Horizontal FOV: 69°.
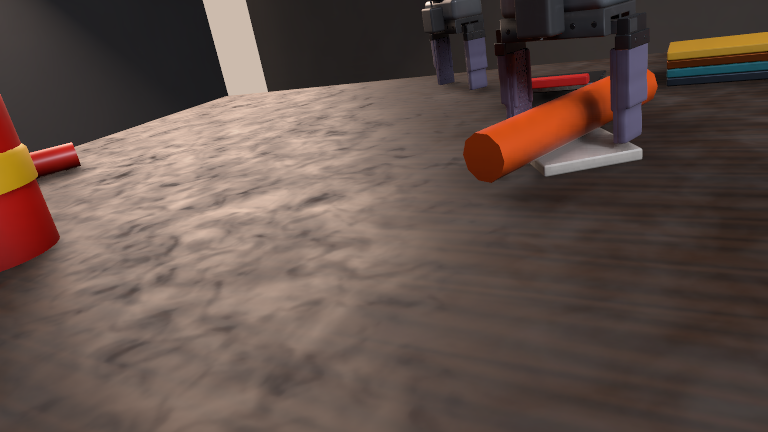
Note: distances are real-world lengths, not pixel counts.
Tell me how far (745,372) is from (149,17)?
268.1 centimetres

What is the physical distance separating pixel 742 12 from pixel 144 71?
240.7 centimetres

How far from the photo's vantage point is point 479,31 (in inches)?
32.29

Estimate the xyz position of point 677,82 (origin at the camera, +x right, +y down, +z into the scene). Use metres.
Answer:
(0.343, -0.156, 0.653)

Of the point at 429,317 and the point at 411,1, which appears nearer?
the point at 429,317

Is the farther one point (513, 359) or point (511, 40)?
point (511, 40)

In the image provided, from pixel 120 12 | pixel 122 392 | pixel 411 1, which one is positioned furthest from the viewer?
pixel 411 1

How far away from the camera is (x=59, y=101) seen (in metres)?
2.11

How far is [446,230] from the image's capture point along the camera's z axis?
0.38m

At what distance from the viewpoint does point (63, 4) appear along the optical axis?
2.11 meters

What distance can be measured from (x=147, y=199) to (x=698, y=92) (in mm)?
605

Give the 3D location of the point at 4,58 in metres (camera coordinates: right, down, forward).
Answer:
(-1.315, -0.546, 1.935)

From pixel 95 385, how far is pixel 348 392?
5.32 inches

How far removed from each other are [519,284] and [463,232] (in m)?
0.08

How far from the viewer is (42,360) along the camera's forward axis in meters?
0.31

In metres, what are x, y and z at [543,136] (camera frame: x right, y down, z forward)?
(0.124, -0.062, 0.435)

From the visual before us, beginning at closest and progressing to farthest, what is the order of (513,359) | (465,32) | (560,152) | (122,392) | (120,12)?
1. (513,359)
2. (122,392)
3. (560,152)
4. (465,32)
5. (120,12)

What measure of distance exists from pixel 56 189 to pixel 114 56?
1.85 meters

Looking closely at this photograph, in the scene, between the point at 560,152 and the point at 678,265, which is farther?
the point at 560,152

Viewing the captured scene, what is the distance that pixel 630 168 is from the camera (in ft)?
1.42

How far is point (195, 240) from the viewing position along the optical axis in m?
0.45

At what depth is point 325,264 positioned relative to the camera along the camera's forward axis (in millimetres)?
366

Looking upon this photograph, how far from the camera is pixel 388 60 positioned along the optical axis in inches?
110.76
